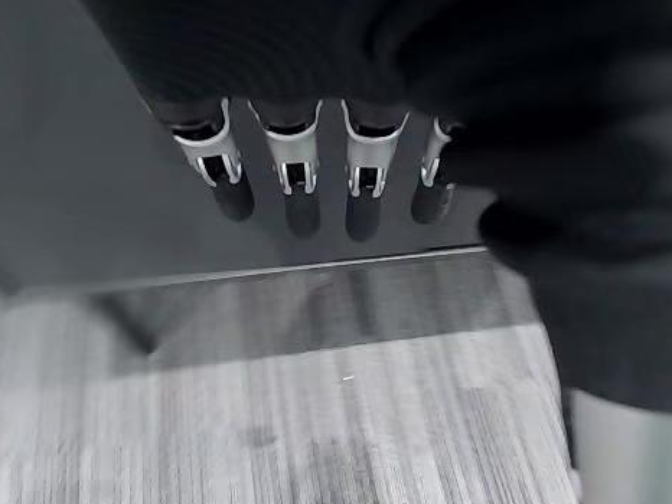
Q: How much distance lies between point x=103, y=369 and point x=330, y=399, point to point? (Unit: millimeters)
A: approximately 295 millimetres
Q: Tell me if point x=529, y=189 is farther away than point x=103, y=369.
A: nope
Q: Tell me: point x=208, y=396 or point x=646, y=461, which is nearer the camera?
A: point x=646, y=461
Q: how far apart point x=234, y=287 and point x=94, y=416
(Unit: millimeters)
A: approximately 239 millimetres
